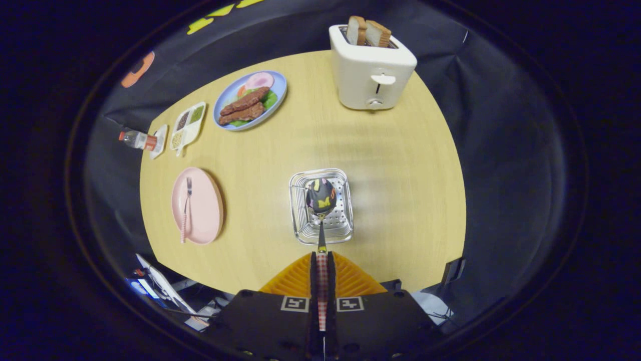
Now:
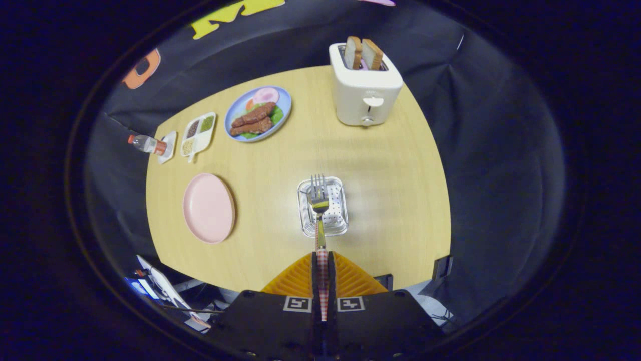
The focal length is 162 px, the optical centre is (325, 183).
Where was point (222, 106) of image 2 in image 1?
[213, 95]
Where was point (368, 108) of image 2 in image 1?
[377, 88]
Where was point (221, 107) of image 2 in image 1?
[212, 96]
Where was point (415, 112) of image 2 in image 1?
[426, 98]
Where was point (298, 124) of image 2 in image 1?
[294, 108]
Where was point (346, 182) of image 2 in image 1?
[350, 175]
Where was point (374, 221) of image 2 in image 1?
[382, 221]
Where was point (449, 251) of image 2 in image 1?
[462, 253]
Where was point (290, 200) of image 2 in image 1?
[283, 194]
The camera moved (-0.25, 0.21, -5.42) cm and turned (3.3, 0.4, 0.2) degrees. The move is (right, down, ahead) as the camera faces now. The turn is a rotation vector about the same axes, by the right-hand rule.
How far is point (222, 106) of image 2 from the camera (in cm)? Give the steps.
In image 1: (213, 95)
Lens distortion: too large to triangulate
Depth ≈ 40.9 cm
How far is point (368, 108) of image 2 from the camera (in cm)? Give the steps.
In image 1: (377, 88)
Lens distortion: too large to triangulate
Depth ≈ 27.4 cm
